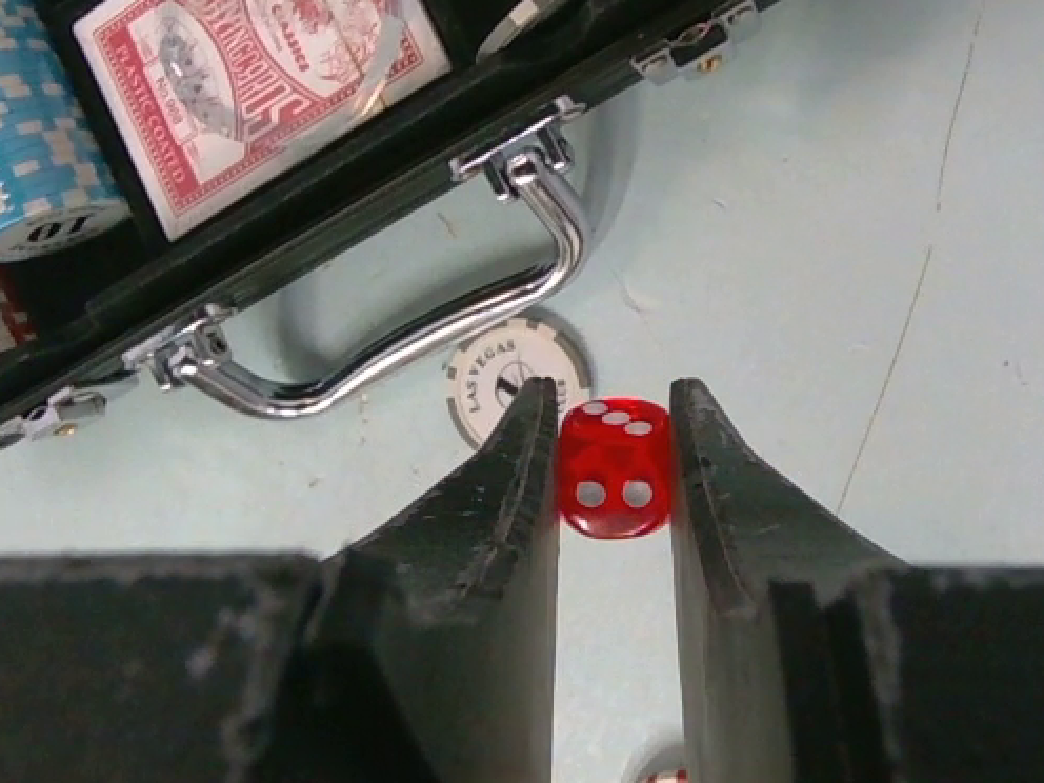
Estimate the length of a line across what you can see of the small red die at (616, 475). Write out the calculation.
Physical size ~ 2.1 cm
Edge pixels: (616, 396), (616, 537)
Apparent size = 537 - 396 = 141 px
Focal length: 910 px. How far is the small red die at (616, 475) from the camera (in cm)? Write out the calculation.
Distance from the camera = focal length * physical size / apparent size = 910 * 2.1 / 141 = 13.6 cm
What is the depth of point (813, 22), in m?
0.216
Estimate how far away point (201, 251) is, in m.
0.212
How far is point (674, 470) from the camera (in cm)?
11.5
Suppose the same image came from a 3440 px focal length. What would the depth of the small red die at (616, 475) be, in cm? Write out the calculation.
Distance from the camera = focal length * physical size / apparent size = 3440 * 2.1 / 141 = 51.2 cm
